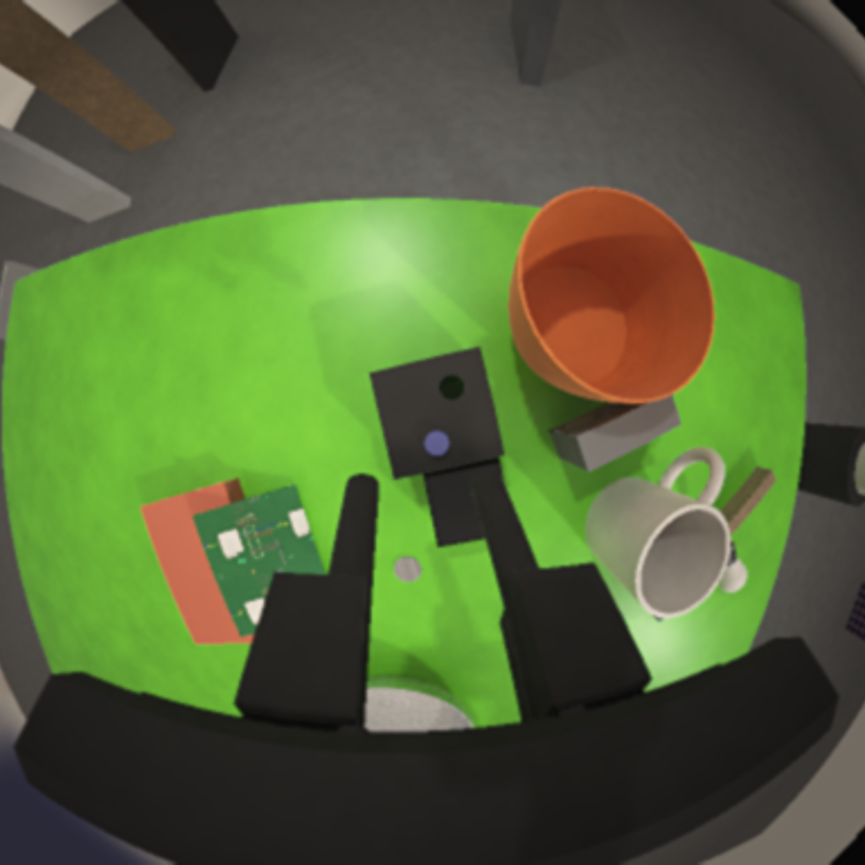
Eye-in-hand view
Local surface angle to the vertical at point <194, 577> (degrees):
90°
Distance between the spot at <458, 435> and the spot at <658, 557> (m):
0.19 metres
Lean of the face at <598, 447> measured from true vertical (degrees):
90°
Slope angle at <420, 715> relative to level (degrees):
0°
